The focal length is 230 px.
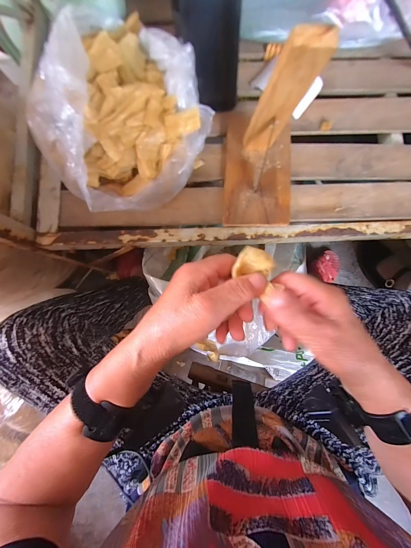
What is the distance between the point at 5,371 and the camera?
29.0 cm

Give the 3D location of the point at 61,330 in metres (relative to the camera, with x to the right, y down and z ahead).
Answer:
(-0.204, 0.080, 0.333)

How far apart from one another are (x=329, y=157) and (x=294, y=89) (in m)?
0.174

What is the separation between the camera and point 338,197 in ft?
1.237

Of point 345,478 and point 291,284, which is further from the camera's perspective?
point 345,478

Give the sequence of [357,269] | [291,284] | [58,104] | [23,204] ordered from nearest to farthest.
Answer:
[291,284]
[58,104]
[23,204]
[357,269]

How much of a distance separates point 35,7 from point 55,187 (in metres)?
0.293

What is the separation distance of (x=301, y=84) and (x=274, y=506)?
15.87 inches

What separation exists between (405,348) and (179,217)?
37.1 centimetres

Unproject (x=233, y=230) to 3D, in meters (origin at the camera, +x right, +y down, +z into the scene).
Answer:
(0.044, -0.068, 0.367)

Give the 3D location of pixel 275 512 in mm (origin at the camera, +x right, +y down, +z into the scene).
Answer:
(61, 208, 205)

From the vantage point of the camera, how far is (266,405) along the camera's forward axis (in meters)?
0.353

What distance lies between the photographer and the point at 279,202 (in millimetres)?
360

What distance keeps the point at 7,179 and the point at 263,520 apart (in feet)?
1.632

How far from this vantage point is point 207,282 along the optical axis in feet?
0.666

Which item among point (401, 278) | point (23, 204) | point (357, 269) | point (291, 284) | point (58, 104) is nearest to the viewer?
point (291, 284)

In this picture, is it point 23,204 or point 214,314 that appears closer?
point 214,314

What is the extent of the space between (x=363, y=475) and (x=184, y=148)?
51.0 cm

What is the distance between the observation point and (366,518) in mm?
202

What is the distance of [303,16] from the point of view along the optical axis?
1.141ft

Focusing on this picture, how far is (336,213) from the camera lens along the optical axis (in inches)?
14.79

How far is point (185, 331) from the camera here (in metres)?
0.182

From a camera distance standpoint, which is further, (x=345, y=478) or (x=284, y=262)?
(x=284, y=262)
